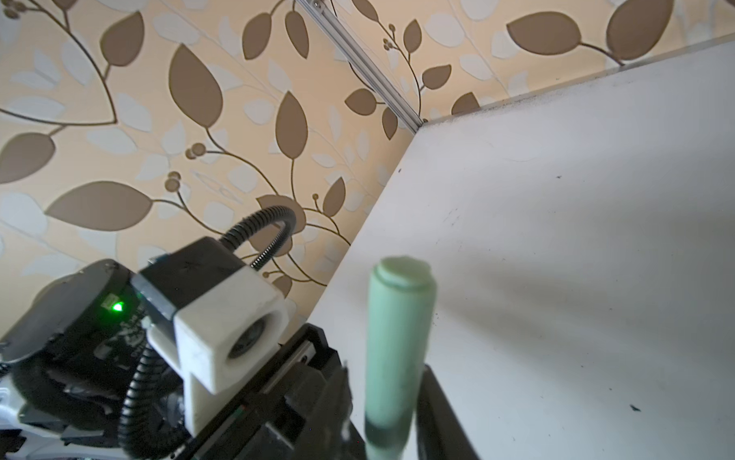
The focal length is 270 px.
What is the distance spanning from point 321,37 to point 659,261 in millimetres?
806

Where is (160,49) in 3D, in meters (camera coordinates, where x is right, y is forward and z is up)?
(-0.432, 0.587, 0.352)

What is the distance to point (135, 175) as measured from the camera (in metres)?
0.600

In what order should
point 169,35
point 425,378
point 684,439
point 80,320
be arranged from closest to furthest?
point 425,378 → point 80,320 → point 684,439 → point 169,35

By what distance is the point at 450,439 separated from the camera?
0.212 feet

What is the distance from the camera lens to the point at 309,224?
78.9 centimetres

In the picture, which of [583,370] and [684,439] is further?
[583,370]

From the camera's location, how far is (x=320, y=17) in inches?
27.68

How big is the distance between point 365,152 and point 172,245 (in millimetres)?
547

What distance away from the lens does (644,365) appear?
0.722 ft

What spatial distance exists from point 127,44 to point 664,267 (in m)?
0.905

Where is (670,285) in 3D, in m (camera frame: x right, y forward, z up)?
(0.270, 0.231, -0.046)

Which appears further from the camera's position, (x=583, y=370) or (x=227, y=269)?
(x=583, y=370)

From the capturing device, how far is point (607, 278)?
27.0cm

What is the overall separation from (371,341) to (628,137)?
1.406 feet

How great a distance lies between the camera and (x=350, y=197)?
2.749 ft

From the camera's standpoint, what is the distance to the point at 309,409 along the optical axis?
14.5 centimetres

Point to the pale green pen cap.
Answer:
(400, 326)
